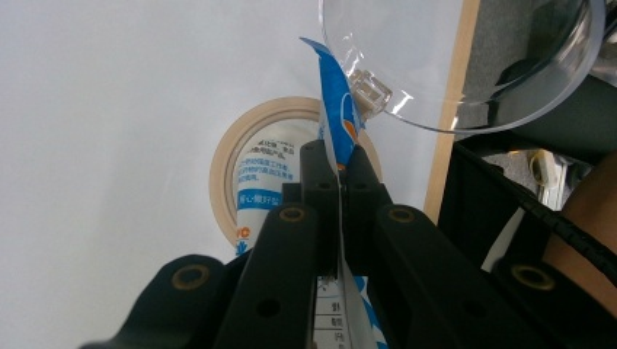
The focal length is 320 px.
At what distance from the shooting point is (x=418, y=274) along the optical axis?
59mm

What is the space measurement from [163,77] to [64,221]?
0.11 meters

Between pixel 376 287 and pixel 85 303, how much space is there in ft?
0.69

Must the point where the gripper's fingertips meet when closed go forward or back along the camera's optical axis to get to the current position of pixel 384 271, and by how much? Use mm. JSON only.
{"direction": "back", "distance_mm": 36}

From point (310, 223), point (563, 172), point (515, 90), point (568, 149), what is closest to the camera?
point (310, 223)

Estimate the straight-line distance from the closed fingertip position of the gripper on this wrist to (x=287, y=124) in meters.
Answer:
0.03

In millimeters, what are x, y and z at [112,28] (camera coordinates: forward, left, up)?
(210, 131, 98)

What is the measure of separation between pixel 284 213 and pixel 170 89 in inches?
6.98

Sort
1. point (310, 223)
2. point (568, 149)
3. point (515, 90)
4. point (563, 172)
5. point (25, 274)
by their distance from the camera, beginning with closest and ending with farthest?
point (310, 223) → point (515, 90) → point (25, 274) → point (568, 149) → point (563, 172)

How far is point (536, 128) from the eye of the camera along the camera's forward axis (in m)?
0.32

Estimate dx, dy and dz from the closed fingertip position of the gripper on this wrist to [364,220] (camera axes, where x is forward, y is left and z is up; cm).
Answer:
(-2.2, -1.0, -1.7)

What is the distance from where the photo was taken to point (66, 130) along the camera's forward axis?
20.2 cm

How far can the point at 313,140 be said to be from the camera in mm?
125

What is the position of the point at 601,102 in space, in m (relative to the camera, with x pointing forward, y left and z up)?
(0.333, -0.311, 0.077)

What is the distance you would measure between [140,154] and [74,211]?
5.4cm

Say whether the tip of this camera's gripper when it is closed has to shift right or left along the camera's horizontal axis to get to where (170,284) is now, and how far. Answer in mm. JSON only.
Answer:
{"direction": "left", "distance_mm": 30}

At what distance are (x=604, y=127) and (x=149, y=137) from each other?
1.439ft

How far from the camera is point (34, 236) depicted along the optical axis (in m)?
0.20

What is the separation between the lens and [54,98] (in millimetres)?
201

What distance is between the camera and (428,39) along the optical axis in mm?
269

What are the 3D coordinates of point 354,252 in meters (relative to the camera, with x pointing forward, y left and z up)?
(0.085, -0.012, -0.021)

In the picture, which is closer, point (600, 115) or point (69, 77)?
point (69, 77)

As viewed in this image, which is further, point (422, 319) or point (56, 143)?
point (56, 143)

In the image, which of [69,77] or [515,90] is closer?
[515,90]

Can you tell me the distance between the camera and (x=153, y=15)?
21.6 cm

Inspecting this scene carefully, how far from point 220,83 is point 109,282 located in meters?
0.15

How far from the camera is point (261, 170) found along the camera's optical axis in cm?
11.0
